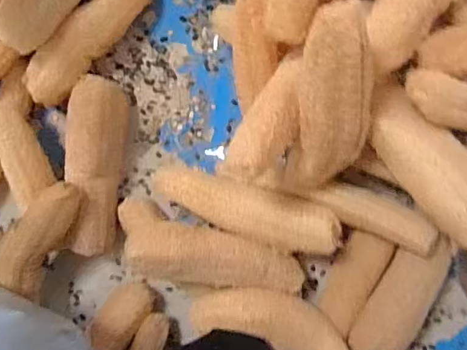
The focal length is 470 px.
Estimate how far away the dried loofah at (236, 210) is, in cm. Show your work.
Edges: (152, 182), (341, 237)
Real size ≈ 26.3 cm
Size in pixels = sqrt((341 - 152)^2 + (237 - 182)^2) = 197 px
Distance from the camera = focal length * real size / size in pixels = 470 * 26.3 / 197 = 62.7 cm
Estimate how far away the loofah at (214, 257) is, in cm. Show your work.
Edges: (125, 243), (304, 276)
Real size ≈ 24.3 cm
Size in pixels = sqrt((304 - 125)^2 + (276 - 243)^2) = 182 px
Distance from the camera = focal length * real size / size in pixels = 470 * 24.3 / 182 = 62.8 cm
